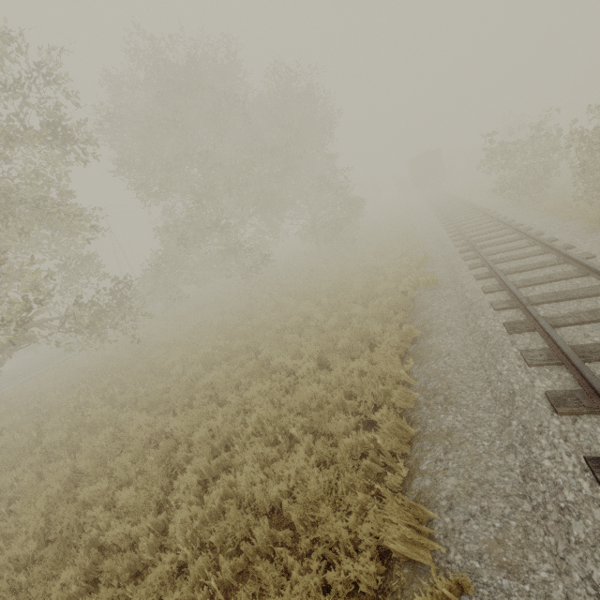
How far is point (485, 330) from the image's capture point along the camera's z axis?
586cm

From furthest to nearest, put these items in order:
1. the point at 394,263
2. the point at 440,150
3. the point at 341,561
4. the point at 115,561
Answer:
1. the point at 440,150
2. the point at 394,263
3. the point at 115,561
4. the point at 341,561

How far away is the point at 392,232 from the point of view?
21.5 metres

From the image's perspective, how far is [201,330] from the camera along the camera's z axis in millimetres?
14109

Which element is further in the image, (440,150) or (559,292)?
(440,150)

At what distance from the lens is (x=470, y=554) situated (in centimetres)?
276

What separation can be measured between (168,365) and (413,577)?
9.98 metres

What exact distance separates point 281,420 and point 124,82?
22013 mm

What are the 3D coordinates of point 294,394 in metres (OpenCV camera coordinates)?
(-0.11, 2.08, 6.64)

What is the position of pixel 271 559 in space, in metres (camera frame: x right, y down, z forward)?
(-0.36, 3.31, 3.83)

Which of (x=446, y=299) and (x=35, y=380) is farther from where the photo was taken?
(x=35, y=380)

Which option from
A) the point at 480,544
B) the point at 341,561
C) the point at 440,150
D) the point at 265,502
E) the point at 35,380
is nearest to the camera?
the point at 480,544

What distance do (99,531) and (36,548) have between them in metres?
0.97

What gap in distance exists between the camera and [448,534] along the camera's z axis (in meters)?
2.98

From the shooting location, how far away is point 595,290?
18.8 feet

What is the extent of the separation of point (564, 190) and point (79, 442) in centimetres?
2285

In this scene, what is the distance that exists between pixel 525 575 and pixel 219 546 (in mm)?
3654

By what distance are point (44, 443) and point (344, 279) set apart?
1109cm

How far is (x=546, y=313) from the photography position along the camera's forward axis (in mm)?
5641

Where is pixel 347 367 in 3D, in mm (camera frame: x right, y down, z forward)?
(1116, 1580, 7070)

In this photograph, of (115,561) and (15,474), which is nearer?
(115,561)

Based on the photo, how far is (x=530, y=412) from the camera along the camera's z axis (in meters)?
3.80

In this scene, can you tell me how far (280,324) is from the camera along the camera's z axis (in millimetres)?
11148
